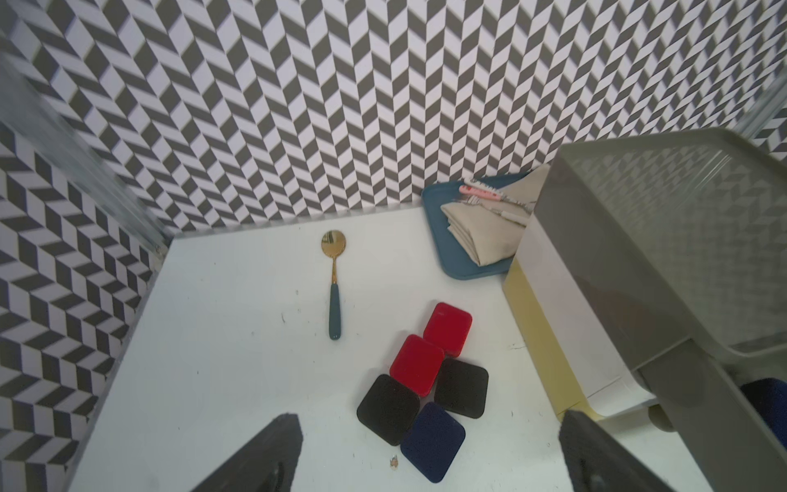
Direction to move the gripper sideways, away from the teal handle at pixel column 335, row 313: right.
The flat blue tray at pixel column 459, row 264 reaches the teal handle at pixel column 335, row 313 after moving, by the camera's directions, 19.0 cm left, 6.6 cm down and 5.5 cm back.
